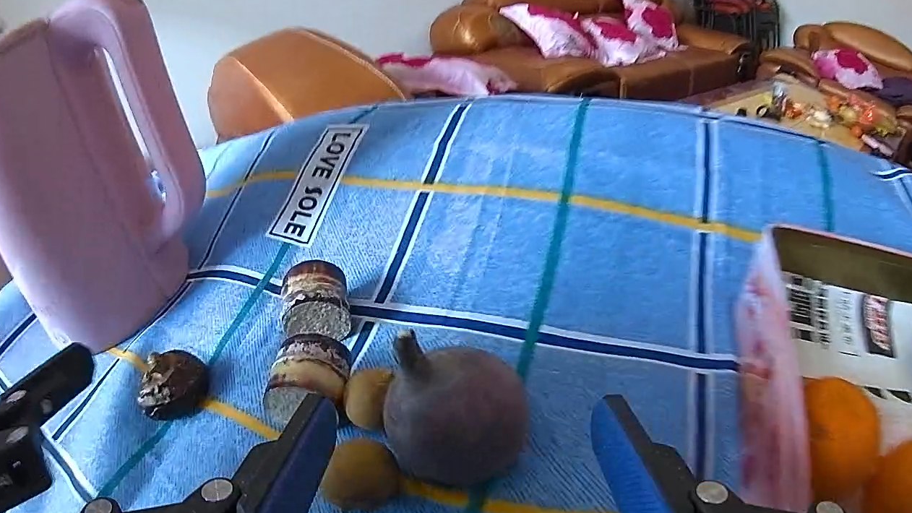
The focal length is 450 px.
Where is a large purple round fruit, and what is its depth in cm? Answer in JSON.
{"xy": [457, 404], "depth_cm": 12.8}
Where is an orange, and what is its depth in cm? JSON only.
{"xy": [831, 426], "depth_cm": 9.9}
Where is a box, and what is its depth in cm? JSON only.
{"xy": [775, 436], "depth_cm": 10.7}
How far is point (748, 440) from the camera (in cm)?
13.1
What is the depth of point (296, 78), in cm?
89.0
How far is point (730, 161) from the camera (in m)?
0.210
